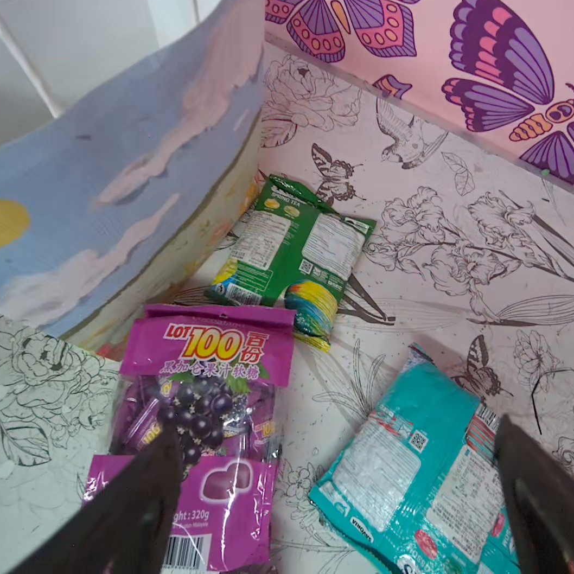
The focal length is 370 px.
The side offset from the fingertips to the teal packet located at <419, 465> works out to 7 centimeters to the right.
The purple grape pouch located at <204, 408> lies to the gripper's left.
Per the wrist feed, pointing the jaws at the teal packet located at <419, 465> needs a move down.
Along where the gripper points, the separation between its tips and the purple grape pouch located at <204, 408> is 13 centimeters.
